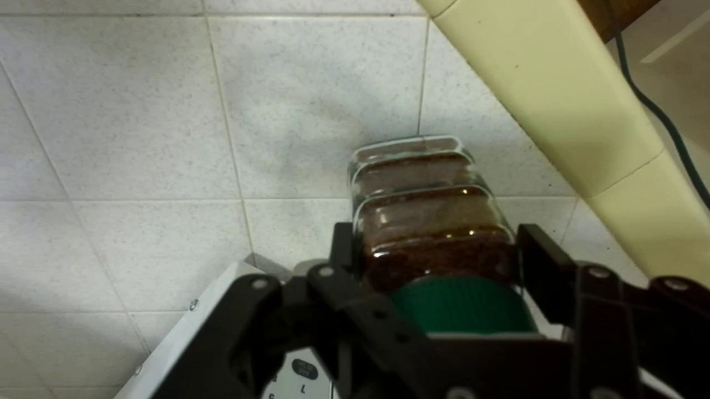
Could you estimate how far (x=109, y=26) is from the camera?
0.640 feet

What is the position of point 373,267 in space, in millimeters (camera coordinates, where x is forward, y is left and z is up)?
(144, -5, -24)

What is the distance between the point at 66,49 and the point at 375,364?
0.712 ft

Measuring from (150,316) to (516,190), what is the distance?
288 mm

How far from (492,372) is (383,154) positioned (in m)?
0.129

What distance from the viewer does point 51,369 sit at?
0.364m

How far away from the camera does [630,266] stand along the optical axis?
298mm

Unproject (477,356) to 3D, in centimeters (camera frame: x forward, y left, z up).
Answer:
(8.9, -2.6, -3.4)

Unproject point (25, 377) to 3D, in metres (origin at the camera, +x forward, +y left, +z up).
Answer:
(0.371, 0.303, -0.161)

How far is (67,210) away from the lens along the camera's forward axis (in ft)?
0.849

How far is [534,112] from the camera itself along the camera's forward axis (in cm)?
22.1

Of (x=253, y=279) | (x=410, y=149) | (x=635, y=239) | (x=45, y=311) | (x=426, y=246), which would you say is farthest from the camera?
(x=45, y=311)

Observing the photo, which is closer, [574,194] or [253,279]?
[253,279]

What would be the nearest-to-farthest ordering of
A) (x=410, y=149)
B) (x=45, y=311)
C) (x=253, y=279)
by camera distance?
(x=253, y=279) < (x=410, y=149) < (x=45, y=311)

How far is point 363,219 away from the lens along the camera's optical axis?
0.160 meters

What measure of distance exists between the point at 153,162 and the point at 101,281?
0.397 ft

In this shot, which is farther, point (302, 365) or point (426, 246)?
point (302, 365)

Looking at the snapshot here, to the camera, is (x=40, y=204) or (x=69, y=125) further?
(x=40, y=204)

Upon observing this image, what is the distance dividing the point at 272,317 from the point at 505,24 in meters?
0.171

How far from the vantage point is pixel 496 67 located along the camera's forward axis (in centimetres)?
20.7

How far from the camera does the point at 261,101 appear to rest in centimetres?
21.9

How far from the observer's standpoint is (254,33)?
0.198m

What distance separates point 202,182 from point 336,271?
15.8 centimetres
